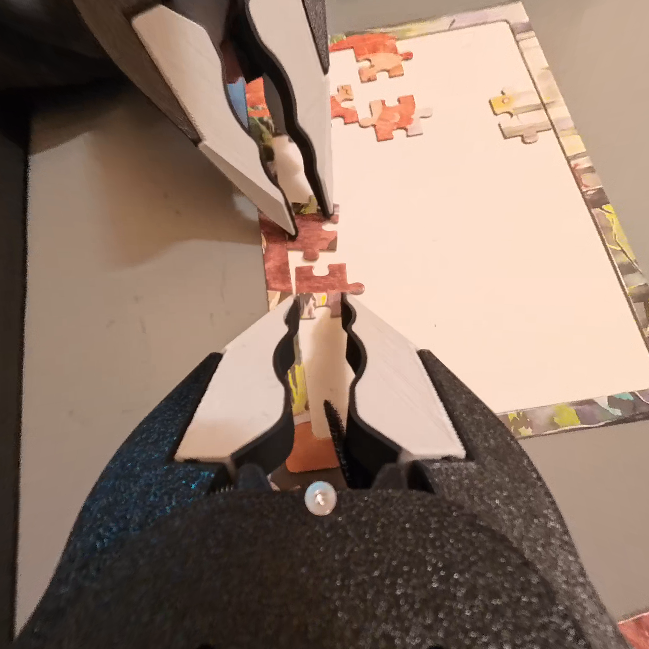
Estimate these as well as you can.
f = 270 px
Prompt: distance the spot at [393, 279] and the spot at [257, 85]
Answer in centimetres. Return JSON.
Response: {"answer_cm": 18.3}

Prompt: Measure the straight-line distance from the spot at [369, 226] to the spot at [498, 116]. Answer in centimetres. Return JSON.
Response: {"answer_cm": 12.3}

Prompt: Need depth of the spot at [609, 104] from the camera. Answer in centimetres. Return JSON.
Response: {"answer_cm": 18.5}

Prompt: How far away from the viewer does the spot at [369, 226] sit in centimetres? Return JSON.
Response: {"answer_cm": 17.5}

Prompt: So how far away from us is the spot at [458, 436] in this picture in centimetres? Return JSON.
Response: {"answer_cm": 6.7}

